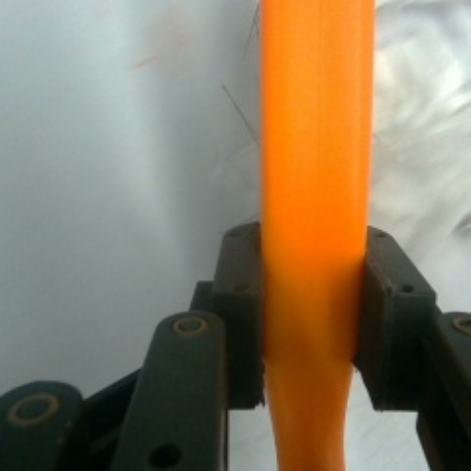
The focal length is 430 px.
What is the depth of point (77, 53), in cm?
15.9
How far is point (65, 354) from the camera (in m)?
0.155
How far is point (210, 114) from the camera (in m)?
0.163
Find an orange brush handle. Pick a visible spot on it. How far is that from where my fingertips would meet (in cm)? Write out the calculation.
Where the fingertips would meet: pixel (299, 259), depth ≈ 11.2 cm
Orange brush handle: pixel (316, 32), depth ≈ 7.8 cm
Ahead = object depth - fingertip depth = 7.8 - 11.2 = -3.4 cm
Right of the fingertips ≈ 0.1 cm
Down from the fingertips ≈ -4.4 cm
Straight-line distance = √(ahead² + right² + down²) = √((-3.4)² + 0.1² + (-4.4)²) = 5.6 cm
